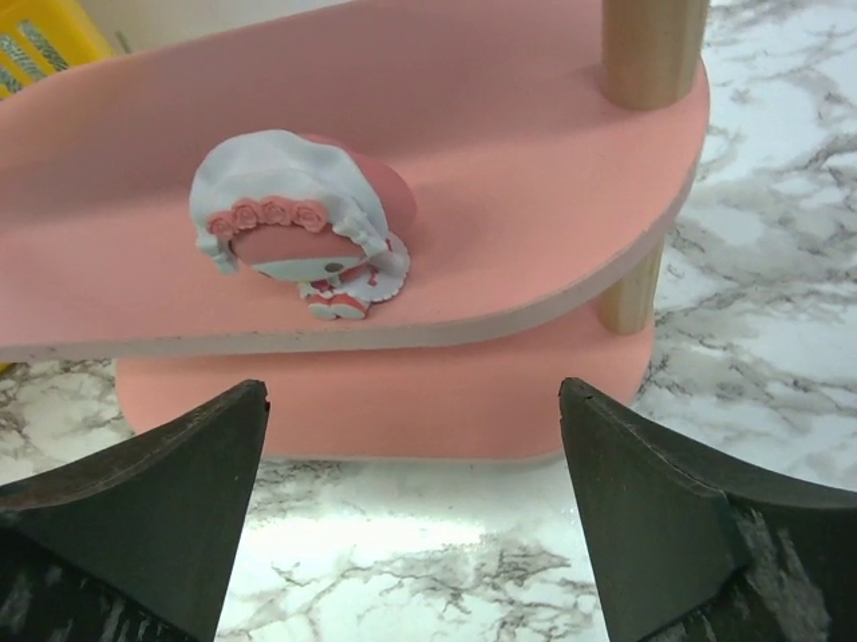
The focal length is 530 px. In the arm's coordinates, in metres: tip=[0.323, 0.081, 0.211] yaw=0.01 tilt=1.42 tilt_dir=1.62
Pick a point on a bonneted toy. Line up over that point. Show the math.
Bonneted toy: at (301, 228)
Where the gripper would land: (508, 521)
Gap right in the picture ~ -0.012 m
Gap up in the picture ~ 0.023 m
Picture right, in the arm's axes = (cos(yaw), sin(yaw)) = (cos(0.01), sin(0.01)) = (1.000, 0.010)
Picture up, in the arm's axes = (-sin(yaw), cos(yaw)) = (-0.010, 1.000)
Move = gap right * picture right + gap up * picture up = -0.012 * (1.000, 0.010) + 0.023 * (-0.010, 1.000) = (-0.012, 0.023) m
Goal = tip + move = (0.323, 0.081) + (-0.012, 0.023) = (0.311, 0.104) m
Length of the move = sqrt((-0.012)**2 + 0.023**2) = 0.026 m
Lined up before the move (within 0.02 m)? 0.026 >= 0.02, so no
